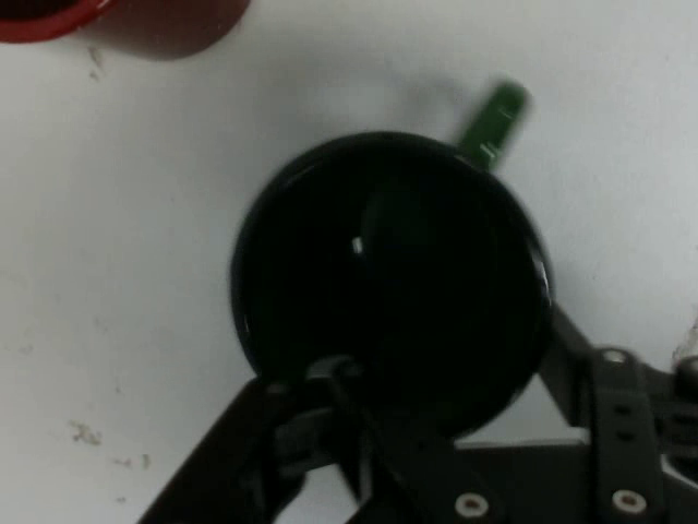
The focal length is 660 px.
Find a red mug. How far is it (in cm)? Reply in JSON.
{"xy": [141, 22], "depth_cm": 20.4}
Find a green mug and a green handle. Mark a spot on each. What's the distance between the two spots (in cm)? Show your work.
Green mug: pixel (381, 263), depth ≈ 24.4 cm
Green handle: pixel (495, 116), depth ≈ 20.3 cm
Difference across the image ≈ 5.6 cm
Depth difference = 24.4 - 20.3 = 4.1 cm
Distance = √(difference across the image² + depth difference²) = √(5.6² + 4.1²) = 6.9 cm
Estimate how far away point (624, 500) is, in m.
0.10
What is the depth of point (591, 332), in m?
0.25
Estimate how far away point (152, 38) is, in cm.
22.4
